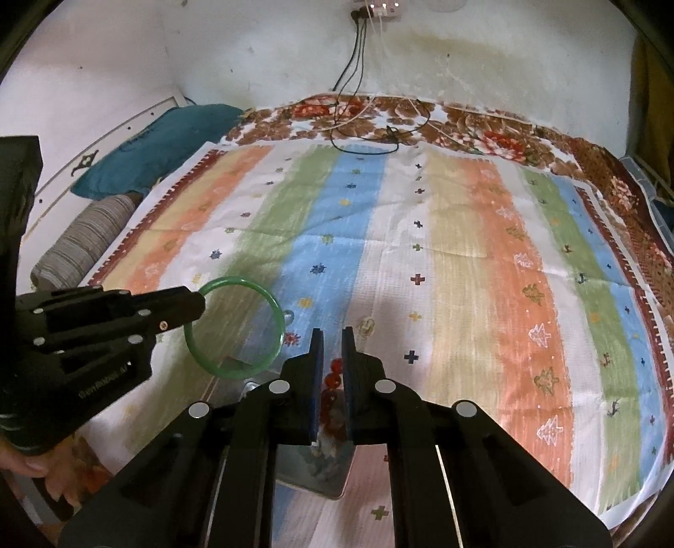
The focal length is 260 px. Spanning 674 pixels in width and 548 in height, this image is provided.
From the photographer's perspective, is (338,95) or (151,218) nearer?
(151,218)

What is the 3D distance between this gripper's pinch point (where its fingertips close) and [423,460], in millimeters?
84

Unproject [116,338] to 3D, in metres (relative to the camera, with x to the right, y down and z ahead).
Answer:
(-0.097, 0.028, 0.081)

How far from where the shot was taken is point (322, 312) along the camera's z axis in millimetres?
328

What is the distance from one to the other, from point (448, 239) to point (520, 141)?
1.993 feet

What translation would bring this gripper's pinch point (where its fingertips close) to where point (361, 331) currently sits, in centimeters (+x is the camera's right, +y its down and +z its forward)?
(2.9, 3.0, 17.5)

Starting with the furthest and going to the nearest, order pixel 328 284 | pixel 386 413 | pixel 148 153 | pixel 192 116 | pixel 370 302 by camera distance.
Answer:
1. pixel 192 116
2. pixel 148 153
3. pixel 328 284
4. pixel 370 302
5. pixel 386 413

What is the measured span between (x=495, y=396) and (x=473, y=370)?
0.143 ft

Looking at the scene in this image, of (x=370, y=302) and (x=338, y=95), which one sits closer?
(x=370, y=302)

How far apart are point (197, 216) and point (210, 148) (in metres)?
0.433

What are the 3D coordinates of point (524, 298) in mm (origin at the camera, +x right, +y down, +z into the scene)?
(273, 33, 305)

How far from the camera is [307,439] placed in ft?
0.217

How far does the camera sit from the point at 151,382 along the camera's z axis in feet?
0.851

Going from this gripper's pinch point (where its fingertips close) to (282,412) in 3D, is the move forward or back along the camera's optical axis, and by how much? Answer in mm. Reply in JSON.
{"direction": "back", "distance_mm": 58}

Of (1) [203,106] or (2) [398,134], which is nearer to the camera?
(2) [398,134]

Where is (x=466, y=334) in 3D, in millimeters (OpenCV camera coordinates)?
(159, 72, 284)

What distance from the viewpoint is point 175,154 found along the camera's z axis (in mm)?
667

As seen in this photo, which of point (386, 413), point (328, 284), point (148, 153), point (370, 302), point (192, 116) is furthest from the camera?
point (192, 116)

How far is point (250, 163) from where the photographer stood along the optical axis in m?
0.644

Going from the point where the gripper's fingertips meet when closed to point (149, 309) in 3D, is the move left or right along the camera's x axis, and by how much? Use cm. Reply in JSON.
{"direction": "left", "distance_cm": 10.2}

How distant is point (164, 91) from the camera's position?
0.789 metres

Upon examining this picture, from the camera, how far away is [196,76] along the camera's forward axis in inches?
32.02

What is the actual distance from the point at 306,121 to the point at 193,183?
1.454ft

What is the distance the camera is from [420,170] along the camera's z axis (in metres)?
0.538

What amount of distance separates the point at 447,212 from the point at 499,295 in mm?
190

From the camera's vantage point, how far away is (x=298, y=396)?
0.079m

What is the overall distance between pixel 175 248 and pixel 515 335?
1.926 ft
